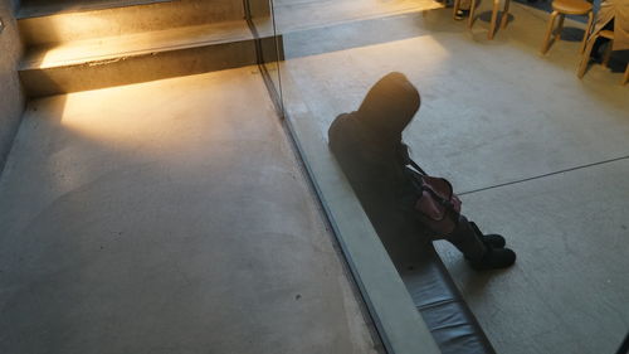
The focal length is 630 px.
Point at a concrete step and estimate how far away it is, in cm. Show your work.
Pixel: (139, 58)
Edge pixels: (20, 73), (272, 38)
Apparent size = √((272 - 20)² + (73 - 38)²) = 254 px
Real size ≈ 166.6 cm
Distance from the camera = focal length × real size / apparent size = 630 × 166.6 / 254 = 413.2 cm
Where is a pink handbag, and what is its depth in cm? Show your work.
Pixel: (434, 200)
Edge pixels: (409, 159), (452, 231)
Apparent size = √((452 - 409)² + (231 - 159)²) = 84 px
Real size ≈ 38.9 cm
Distance from the camera = focal length × real size / apparent size = 630 × 38.9 / 84 = 291.8 cm
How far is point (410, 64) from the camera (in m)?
4.16
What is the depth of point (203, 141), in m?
3.54
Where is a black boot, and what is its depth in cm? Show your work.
Pixel: (493, 260)
Edge pixels: (469, 265), (515, 255)
Apparent size = √((515 - 469)² + (265 - 255)²) = 47 px
Real size ≈ 22.7 cm
Distance from the camera = focal length × real size / apparent size = 630 × 22.7 / 47 = 304.3 cm
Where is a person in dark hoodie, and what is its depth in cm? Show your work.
Pixel: (389, 171)
Edge pixels: (354, 114), (474, 267)
Apparent size = √((474 - 354)² + (267 - 114)²) = 194 px
Real size ≈ 91.1 cm
Distance from the camera = focal length × real size / apparent size = 630 × 91.1 / 194 = 295.8 cm
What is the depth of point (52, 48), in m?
4.22
